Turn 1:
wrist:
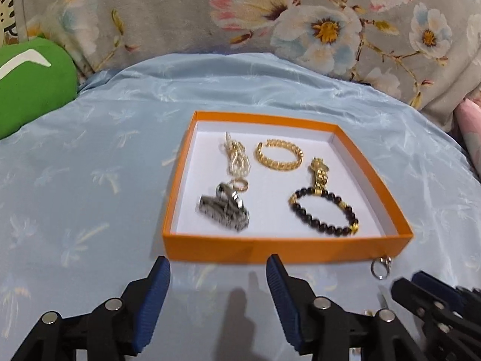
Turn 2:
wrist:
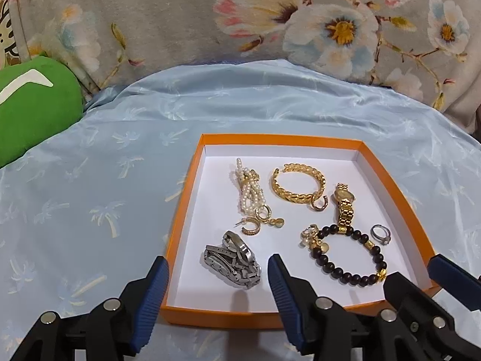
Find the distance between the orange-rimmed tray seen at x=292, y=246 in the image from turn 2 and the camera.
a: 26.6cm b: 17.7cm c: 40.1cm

b

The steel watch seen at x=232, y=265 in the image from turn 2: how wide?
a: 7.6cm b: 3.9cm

b

